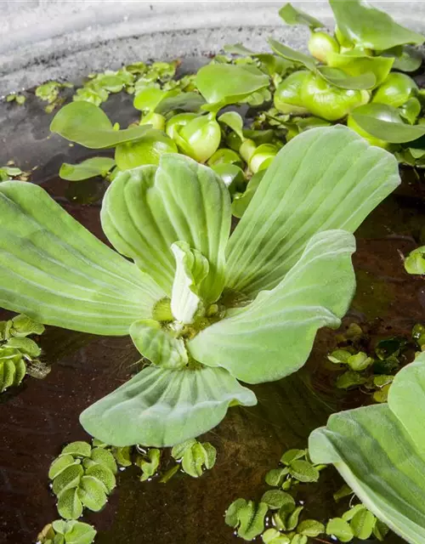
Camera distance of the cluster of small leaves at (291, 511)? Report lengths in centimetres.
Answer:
41.5cm
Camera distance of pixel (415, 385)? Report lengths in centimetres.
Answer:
39.0cm
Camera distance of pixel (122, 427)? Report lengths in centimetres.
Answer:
36.8cm
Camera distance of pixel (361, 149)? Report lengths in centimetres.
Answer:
45.0cm
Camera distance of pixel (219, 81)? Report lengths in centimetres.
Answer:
54.5cm
